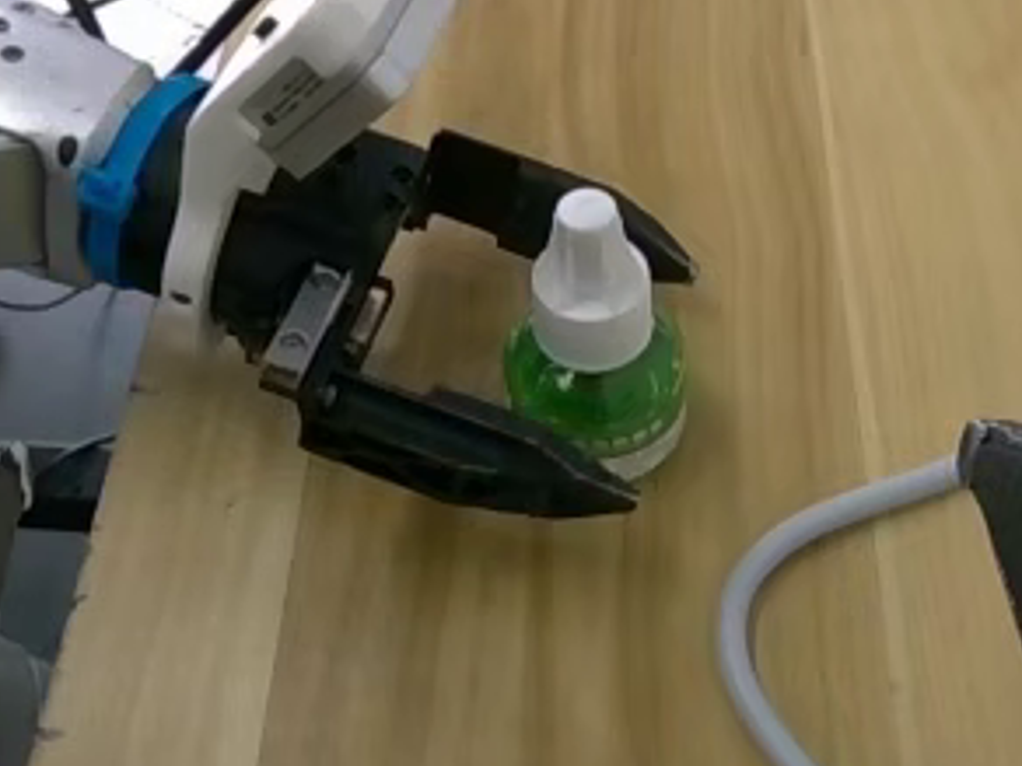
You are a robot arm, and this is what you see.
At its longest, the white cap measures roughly 4 cm.
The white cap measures 3 cm across.
